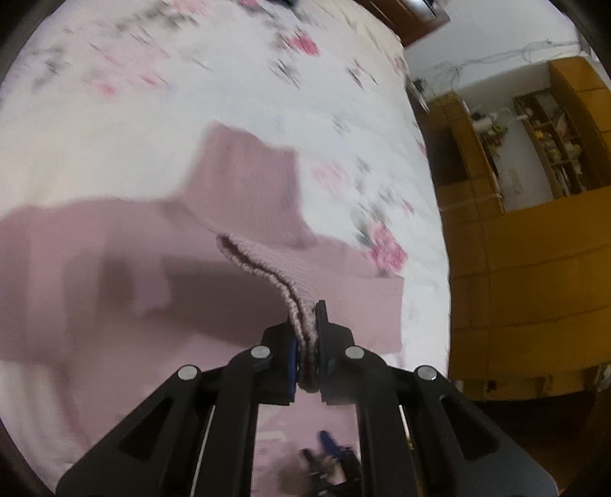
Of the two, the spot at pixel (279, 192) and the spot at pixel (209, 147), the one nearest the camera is the spot at pixel (209, 147).
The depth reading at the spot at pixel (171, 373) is 19 centimetres.
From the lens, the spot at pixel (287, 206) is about 33 centimetres away.
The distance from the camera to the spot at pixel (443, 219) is 153 centimetres.
